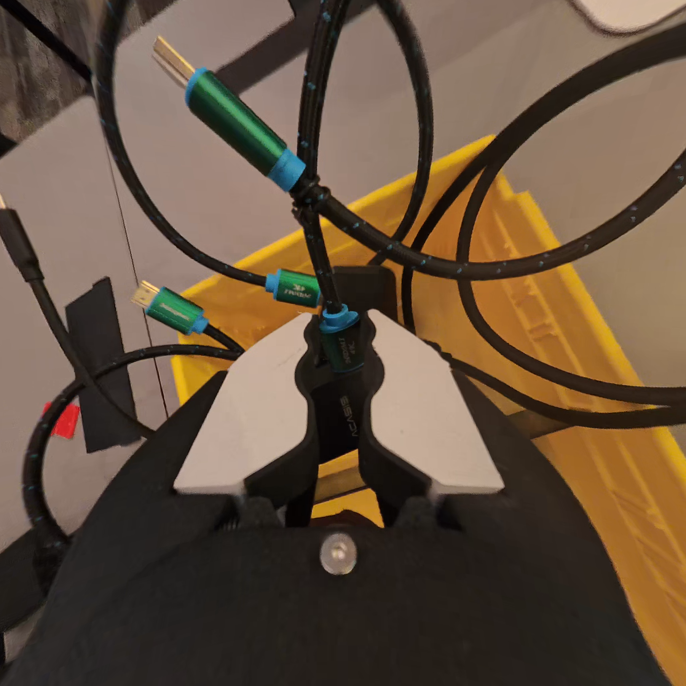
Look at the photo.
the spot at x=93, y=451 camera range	34 cm
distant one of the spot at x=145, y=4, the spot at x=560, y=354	The spot at x=145, y=4
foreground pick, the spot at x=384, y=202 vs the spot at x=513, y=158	The spot at x=384, y=202
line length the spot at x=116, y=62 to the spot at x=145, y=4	175 cm
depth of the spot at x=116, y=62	39 cm
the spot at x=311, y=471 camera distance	8 cm
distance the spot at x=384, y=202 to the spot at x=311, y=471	15 cm
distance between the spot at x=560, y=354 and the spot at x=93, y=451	44 cm
